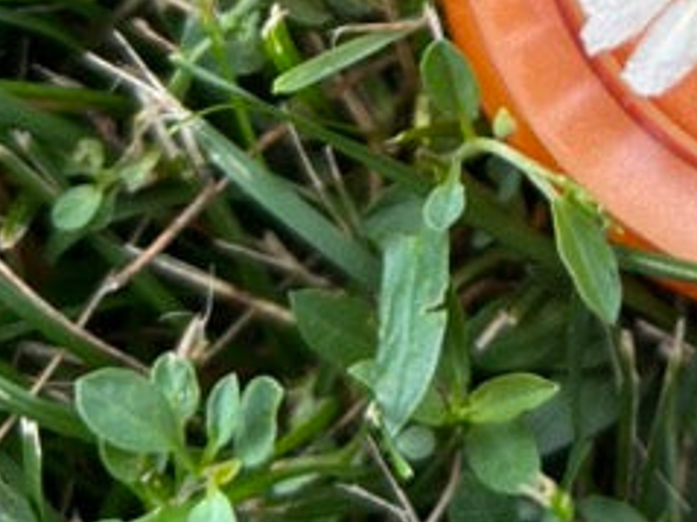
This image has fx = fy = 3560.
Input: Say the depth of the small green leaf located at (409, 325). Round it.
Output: 30 cm.
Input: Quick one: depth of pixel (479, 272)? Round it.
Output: 33 cm.
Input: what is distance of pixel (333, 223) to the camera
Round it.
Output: 33 cm.
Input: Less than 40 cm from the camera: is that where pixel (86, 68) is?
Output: Yes.
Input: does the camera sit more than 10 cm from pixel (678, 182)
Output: Yes.
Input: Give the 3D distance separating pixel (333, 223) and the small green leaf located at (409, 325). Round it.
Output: 3 cm.
